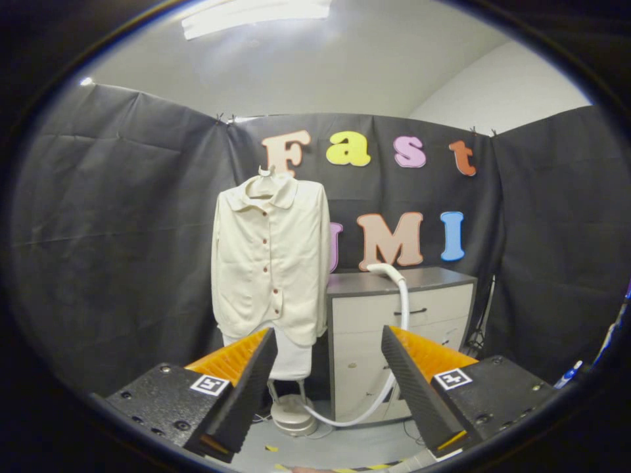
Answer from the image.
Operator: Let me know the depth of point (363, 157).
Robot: That's 40.5 inches.
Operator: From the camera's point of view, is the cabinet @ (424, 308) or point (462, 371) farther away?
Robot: The more distant is the cabinet @ (424, 308).
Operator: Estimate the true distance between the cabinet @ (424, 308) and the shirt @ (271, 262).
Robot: Looks like 20.4 inches.
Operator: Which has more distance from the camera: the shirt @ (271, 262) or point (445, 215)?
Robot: Point (445, 215) sits farther back.
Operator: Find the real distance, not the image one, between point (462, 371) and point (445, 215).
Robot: I'd say 45.0 inches.
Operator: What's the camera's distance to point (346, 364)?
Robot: Roughly 24.1 inches from the viewpoint.
